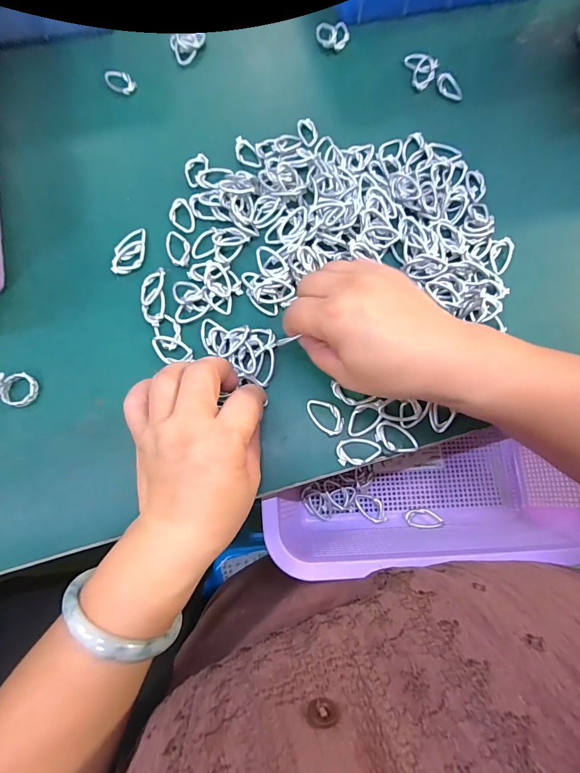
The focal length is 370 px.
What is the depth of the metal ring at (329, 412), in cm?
27.2
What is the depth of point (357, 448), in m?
0.26
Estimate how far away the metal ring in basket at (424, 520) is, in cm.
33.9
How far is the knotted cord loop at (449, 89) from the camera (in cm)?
35.0
